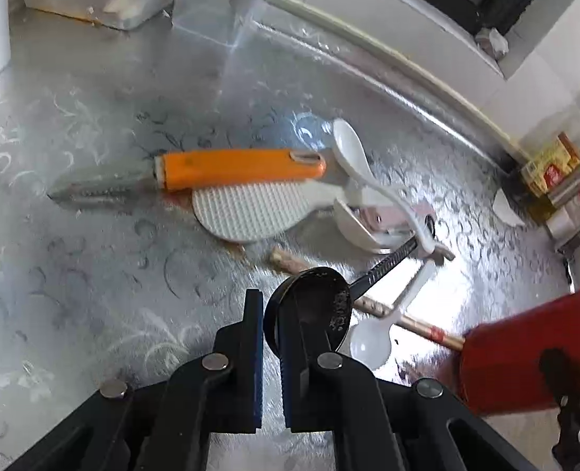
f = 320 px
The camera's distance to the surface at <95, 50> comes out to 228 mm.
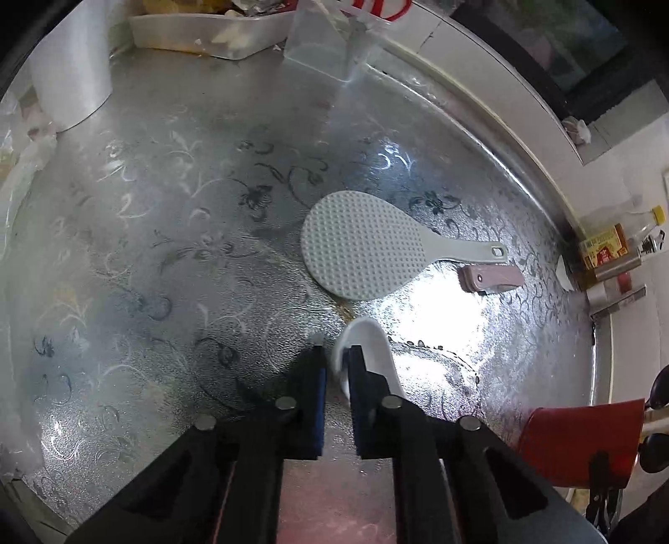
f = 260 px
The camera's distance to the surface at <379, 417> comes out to 77 mm.
